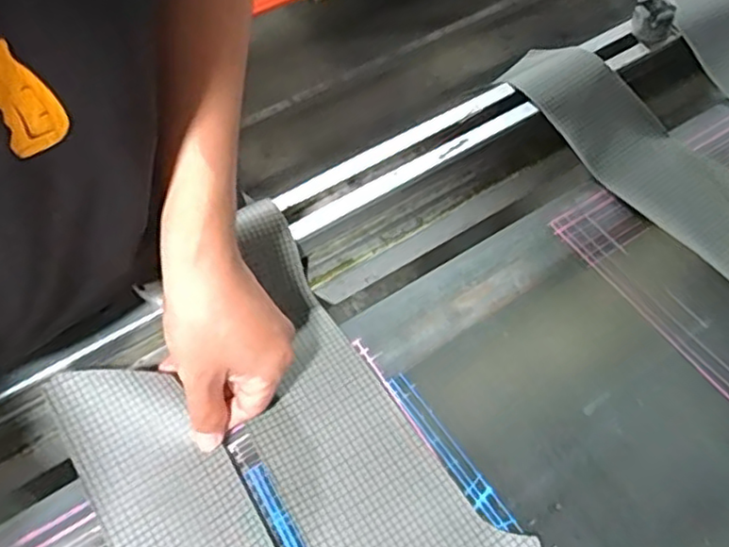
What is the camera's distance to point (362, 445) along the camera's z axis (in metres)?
0.460

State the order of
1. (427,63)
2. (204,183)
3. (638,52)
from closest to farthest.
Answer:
(204,183)
(638,52)
(427,63)

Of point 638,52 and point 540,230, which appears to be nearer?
point 540,230

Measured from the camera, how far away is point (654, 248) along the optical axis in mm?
518

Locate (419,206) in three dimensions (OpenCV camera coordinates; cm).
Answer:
(4.9, -5.9, 57.2)

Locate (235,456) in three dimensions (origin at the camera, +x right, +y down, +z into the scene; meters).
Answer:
(-0.088, 0.126, 0.467)

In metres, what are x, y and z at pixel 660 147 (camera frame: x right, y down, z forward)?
(0.267, -0.113, 0.563)

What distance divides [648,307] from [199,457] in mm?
347

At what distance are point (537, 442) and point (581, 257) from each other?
162mm

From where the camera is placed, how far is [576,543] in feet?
1.321

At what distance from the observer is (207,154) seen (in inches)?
15.38

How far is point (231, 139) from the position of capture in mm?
403

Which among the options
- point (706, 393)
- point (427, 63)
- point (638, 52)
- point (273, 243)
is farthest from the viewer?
point (427, 63)

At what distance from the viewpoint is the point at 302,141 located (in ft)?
6.486

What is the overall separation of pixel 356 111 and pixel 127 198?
1657 millimetres

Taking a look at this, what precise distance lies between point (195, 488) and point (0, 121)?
0.277 metres

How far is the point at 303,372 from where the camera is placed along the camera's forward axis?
1.627 feet

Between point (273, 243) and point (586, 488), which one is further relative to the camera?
point (273, 243)

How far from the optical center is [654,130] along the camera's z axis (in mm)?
575

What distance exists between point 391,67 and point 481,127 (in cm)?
142.8

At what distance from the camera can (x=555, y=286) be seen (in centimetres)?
51.3

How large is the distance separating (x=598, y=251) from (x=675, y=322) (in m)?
0.083

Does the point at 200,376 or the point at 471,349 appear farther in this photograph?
the point at 471,349
